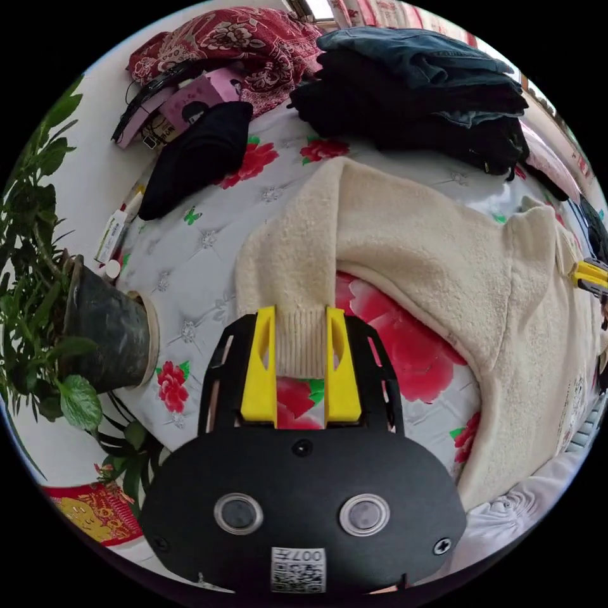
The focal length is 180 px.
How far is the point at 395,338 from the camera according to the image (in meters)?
0.175

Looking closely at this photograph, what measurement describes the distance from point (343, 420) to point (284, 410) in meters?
0.147

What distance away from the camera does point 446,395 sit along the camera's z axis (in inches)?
6.01

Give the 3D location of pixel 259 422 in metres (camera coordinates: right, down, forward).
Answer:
(-0.019, 0.045, 0.060)

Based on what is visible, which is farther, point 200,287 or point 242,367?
point 200,287

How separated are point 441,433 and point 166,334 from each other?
41.1 cm

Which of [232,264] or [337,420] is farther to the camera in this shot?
[232,264]

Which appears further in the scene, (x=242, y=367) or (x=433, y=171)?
(x=433, y=171)

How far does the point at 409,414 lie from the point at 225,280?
278 mm

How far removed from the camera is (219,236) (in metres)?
0.236

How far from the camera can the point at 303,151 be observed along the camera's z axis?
0.785 ft

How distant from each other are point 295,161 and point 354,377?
0.322 metres

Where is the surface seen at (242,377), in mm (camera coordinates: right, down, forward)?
(-29, 31, 74)

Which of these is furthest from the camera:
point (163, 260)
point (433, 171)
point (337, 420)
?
point (163, 260)

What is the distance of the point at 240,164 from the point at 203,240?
173mm

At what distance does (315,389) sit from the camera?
0.592 ft

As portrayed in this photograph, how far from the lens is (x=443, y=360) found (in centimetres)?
16.0

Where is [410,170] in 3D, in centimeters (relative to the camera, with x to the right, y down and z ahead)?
(16.0, -21.3, 19.6)

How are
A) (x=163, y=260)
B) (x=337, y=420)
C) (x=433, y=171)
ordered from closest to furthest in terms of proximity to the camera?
(x=337, y=420), (x=433, y=171), (x=163, y=260)

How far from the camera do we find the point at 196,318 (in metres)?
0.220

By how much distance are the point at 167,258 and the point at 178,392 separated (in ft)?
0.751

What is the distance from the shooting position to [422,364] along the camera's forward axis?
0.165 m

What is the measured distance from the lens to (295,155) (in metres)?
0.240
